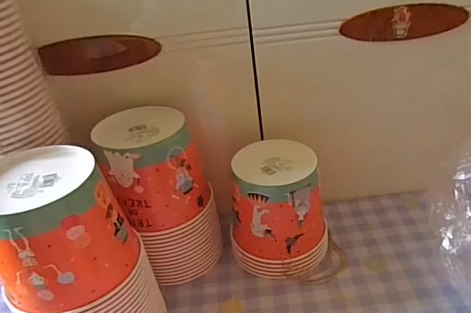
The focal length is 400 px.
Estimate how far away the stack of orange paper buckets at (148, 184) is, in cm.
63.7
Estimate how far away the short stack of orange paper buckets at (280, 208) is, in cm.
65.2
